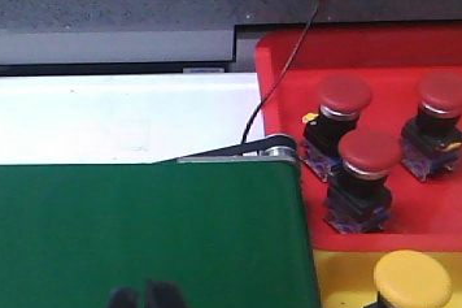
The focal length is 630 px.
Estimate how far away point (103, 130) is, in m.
0.552
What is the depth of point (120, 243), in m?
0.373
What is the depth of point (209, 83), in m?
0.591
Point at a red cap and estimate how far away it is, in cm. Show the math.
Position in the image: (344, 92)
Edges: (317, 94), (371, 94)
Apparent size = 371 − 317 = 54 px
Real size ≈ 3.7 cm
Depth = focal length × real size ÷ apparent size = 630 × 3.7 ÷ 54 = 43.2 cm
